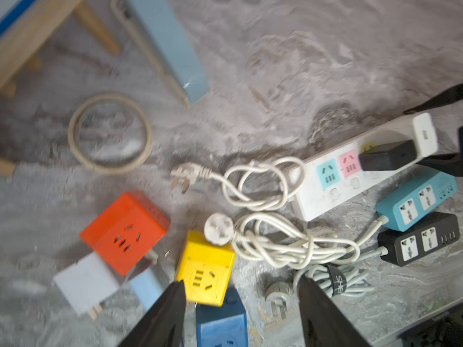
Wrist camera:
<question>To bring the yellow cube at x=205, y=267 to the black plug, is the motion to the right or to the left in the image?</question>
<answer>right</answer>
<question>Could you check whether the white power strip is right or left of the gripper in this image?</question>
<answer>right</answer>
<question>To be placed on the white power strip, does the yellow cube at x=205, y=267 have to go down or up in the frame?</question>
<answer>up</answer>
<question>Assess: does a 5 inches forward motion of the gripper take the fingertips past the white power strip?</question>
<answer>no</answer>
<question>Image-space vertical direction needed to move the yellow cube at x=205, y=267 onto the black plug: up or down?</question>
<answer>up</answer>
